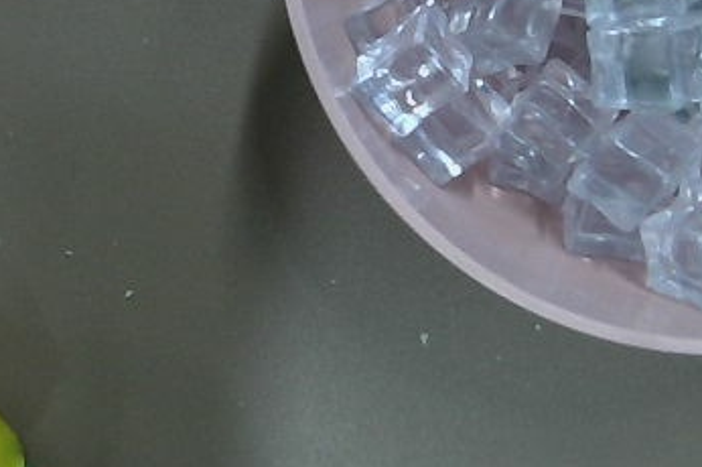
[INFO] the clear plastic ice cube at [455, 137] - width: 28 mm
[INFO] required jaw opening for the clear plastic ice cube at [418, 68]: 31 mm
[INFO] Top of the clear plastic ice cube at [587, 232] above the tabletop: 59 mm
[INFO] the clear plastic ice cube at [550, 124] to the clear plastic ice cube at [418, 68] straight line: 39 mm
